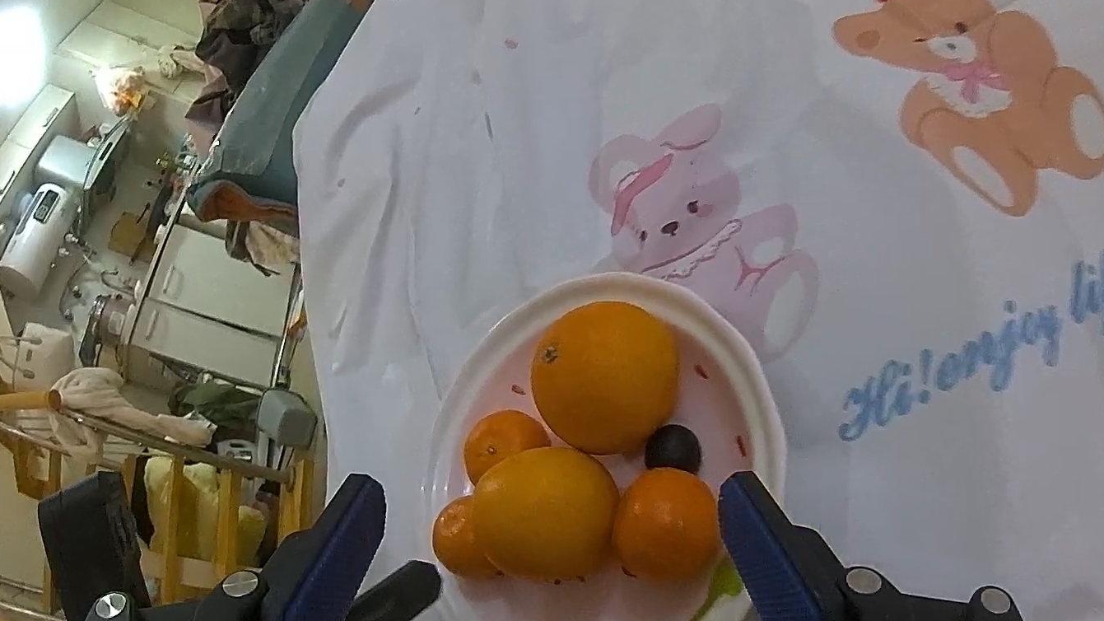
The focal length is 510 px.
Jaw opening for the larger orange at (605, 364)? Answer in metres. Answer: approximately 0.060 metres
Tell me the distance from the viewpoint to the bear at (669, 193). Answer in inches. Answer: approximately 9.3 inches
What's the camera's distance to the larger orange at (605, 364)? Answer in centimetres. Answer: approximately 19.1 centimetres
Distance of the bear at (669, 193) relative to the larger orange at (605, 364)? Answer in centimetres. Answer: approximately 10.1 centimetres
